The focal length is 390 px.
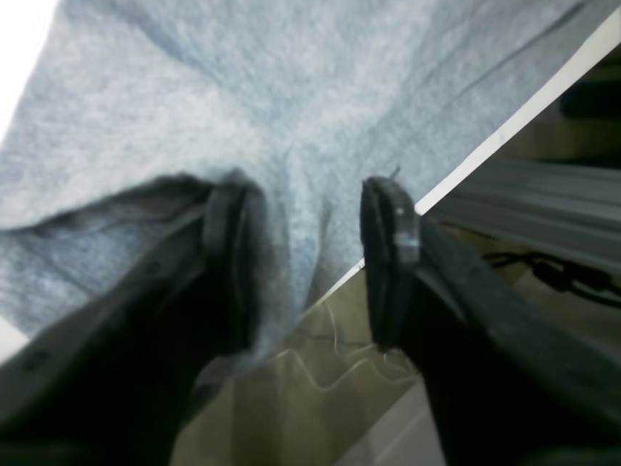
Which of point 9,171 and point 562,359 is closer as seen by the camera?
point 562,359

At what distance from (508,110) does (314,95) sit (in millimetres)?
151

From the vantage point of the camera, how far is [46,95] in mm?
137

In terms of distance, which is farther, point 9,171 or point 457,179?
point 457,179

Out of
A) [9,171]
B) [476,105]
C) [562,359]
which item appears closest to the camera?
[562,359]

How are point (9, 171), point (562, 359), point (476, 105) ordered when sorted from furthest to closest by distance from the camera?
1. point (476, 105)
2. point (9, 171)
3. point (562, 359)

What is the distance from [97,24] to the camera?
14.1cm

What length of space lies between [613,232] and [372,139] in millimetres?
244

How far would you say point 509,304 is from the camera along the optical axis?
6.9cm

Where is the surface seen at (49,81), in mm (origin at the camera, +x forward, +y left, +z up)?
(137, 91, 53)

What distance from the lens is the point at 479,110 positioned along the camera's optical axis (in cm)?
24.7

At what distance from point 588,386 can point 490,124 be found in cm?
23.6

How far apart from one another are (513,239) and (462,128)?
0.21 meters

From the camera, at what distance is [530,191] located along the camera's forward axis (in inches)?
14.62

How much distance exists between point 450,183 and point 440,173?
1.2 cm

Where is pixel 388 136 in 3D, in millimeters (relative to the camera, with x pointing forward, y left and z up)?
(208, -41, 51)

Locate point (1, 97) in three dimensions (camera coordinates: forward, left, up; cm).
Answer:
(13.9, 10.9, 4.8)

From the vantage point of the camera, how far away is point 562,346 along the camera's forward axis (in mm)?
59

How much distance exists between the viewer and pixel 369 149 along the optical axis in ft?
0.67

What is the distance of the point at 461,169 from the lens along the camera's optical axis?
0.824 ft

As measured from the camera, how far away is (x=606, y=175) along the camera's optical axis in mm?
338

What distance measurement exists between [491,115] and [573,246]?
17.4cm
